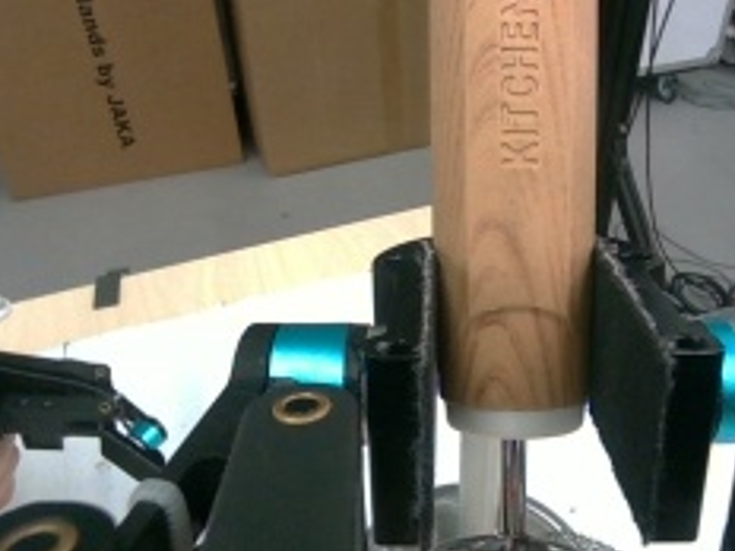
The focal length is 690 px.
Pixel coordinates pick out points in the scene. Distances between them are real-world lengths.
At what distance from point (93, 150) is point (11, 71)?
26.9 centimetres

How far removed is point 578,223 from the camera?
95 mm

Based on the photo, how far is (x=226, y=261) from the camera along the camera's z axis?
665 mm

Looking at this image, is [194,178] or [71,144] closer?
[71,144]

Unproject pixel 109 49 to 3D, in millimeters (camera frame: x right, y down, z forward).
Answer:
(-637, -565, 1782)

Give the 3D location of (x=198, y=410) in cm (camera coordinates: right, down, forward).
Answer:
(-11.9, 9.6, 50.5)

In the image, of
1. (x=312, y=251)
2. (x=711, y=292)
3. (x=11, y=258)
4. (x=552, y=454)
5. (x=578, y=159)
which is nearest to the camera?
(x=578, y=159)

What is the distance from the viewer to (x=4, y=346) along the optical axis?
591 millimetres

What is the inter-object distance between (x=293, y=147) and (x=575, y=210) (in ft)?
6.388

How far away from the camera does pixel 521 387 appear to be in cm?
9.5

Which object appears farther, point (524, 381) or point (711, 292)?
point (711, 292)

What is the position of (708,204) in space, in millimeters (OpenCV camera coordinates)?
(944, -198, 1819)

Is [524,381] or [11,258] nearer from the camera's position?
[524,381]

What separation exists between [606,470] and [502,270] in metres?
0.389

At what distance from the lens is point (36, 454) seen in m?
0.484

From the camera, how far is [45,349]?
0.584m

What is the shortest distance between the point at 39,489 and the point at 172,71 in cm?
158.0

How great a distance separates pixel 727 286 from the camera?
5.085ft

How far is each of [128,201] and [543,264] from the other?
2.004 m

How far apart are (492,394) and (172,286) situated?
575 mm

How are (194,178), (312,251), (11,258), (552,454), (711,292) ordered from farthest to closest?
(194,178)
(11,258)
(711,292)
(312,251)
(552,454)

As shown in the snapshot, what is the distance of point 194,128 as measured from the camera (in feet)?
6.486

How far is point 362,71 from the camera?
6.292 feet
